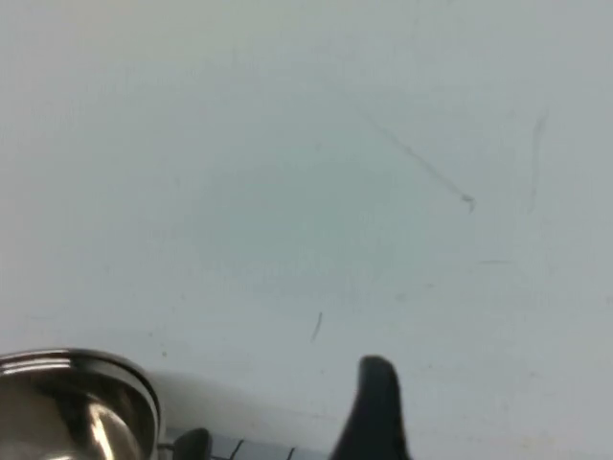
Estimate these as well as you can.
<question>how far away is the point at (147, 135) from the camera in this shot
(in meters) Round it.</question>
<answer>0.45</answer>
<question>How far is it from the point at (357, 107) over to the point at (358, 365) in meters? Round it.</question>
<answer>0.20</answer>
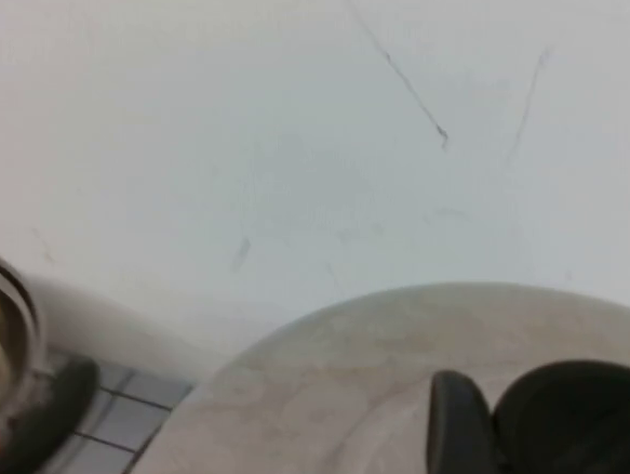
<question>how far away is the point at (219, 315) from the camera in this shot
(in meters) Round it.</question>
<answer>0.46</answer>
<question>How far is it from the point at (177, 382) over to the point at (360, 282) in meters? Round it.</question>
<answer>0.17</answer>
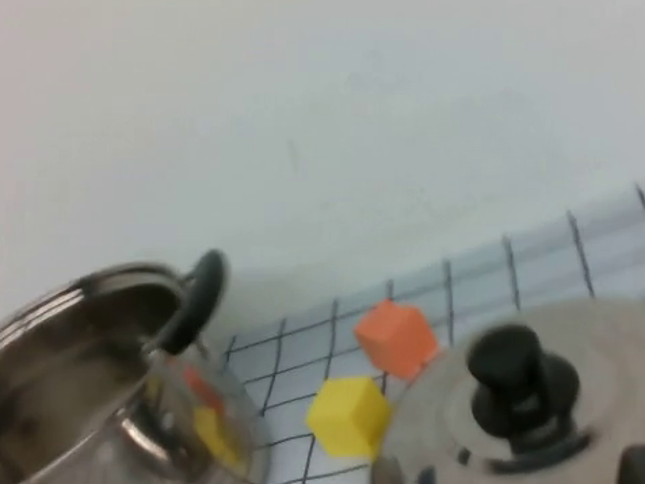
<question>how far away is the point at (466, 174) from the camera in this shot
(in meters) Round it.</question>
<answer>0.59</answer>
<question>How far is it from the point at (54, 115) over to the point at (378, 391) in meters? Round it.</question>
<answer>0.31</answer>
